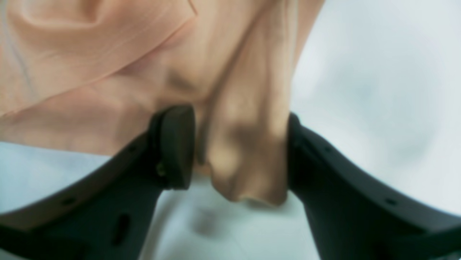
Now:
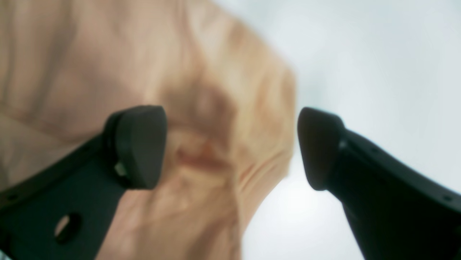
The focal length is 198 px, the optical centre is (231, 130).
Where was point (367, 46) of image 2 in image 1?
out of view
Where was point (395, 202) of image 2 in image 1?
on the gripper
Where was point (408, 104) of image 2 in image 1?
out of view
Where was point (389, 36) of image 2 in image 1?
out of view
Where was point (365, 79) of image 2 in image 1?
out of view
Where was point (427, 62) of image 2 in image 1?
out of view
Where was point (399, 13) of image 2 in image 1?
out of view
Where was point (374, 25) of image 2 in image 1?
out of view
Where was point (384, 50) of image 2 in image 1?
out of view
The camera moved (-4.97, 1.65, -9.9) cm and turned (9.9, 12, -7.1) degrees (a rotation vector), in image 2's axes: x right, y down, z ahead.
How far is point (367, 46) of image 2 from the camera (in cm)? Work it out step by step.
In image 1: out of view, so can't triangulate
Estimated depth: about 22.6 cm
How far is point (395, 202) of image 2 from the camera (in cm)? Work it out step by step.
In image 1: it moves with the camera, so can't triangulate
Estimated depth: about 5.4 cm
